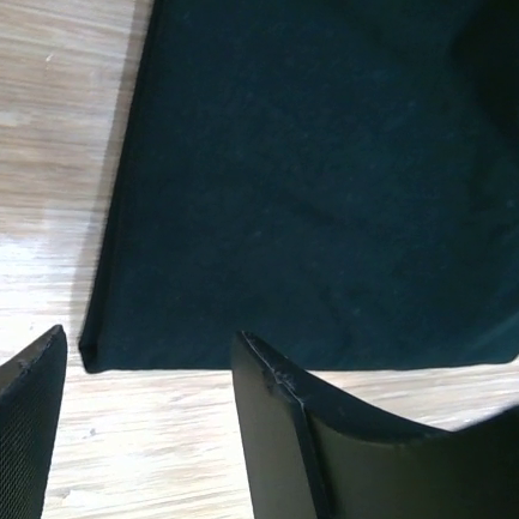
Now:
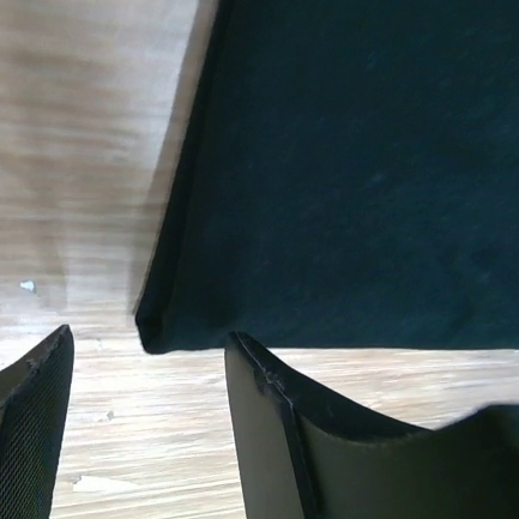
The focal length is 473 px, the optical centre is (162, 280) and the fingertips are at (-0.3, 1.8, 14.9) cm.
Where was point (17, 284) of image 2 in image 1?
[14, 323]
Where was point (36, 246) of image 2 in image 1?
[27, 293]
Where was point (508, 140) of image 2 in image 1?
[354, 205]
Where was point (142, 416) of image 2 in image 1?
[118, 432]
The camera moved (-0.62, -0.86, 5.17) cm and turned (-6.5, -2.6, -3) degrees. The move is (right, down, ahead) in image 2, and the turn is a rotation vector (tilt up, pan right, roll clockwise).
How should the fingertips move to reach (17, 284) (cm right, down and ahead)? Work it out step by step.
Same point in image 1: (14, 323)
Lens distortion: small
Corrected for the turn = (14, 323) rotated by (6.5, 2.6, 3) degrees = (37, 262)
Parallax in y = 262 - 284 = -22 px
Pixels from centre = 262 - 280 = -18 px
Depth = (focal length · move down - pixels from centre · move ahead) / parallax = (473 · (-0.86) - (-18) · 5.17) / (-22) = (-406.78 - (-93.06)) / (-22) = -313.72 / (-22) = 14.3 cm
Right of the camera = (x - centre x) · depth / focal length = (17 - 162) · 14.3 / 473 = -4.4 cm
Down from the camera = (y - centre y) · depth / focal length = (284 - 280) · 14.3 / 473 = 0.1 cm
Offset = (right, down, depth) - fingertips = (-4.4, 0.1, 14.3) - (-0.3, 1.8, 14.9) = (-4.1, -1.7, -0.6) cm
Between the fingers? maybe
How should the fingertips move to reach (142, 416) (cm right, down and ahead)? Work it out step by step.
Same point in image 1: (118, 432)
Lens distortion: small
Corrected for the turn = (118, 432) rotated by (6.5, 2.6, 3) degrees = (134, 372)
Parallax in y = 372 - 416 = -44 px
Pixels from centre = 372 - 280 = 92 px
Depth = (focal length · move down - pixels from centre · move ahead) / parallax = (473 · (-0.86) - 92 · 5.17) / (-44) = (-406.78 - 475.64) / (-44) = -882.42 / (-44) = 20.1 cm
Right of the camera = (x - centre x) · depth / focal length = (142 - 162) · 20.1 / 473 = -0.8 cm
Down from the camera = (y - centre y) · depth / focal length = (416 - 280) · 20.1 / 473 = 5.8 cm
Offset = (right, down, depth) - fingertips = (-0.8, 5.8, 20.1) - (-0.3, 1.8, 14.9) = (-0.5, 4.0, 5.2) cm
Between the fingers? no
